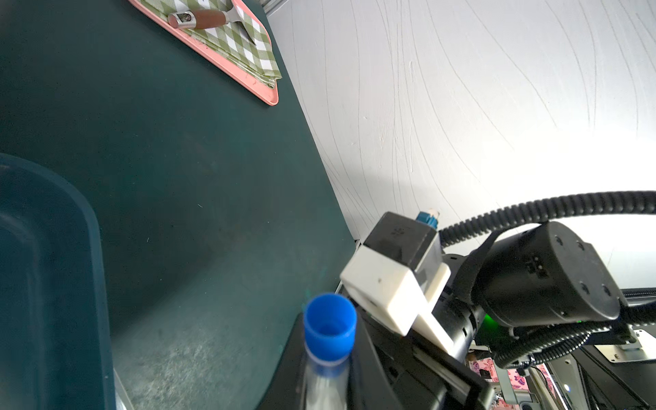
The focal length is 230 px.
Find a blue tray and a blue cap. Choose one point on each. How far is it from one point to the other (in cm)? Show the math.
Blue tray: at (55, 353), depth ≈ 16.1 cm
Blue cap: at (329, 318), depth ≈ 6.6 cm
Offset in the image plane ≈ 20.3 cm
Depth offset = 16.1 − 6.6 = 9.5 cm
Distance = √(offset in the image plane² + depth offset²) = √(20.3² + 9.5²) = 22.4 cm
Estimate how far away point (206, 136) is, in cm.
34.1
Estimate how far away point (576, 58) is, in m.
0.464
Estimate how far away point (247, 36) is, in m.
0.492
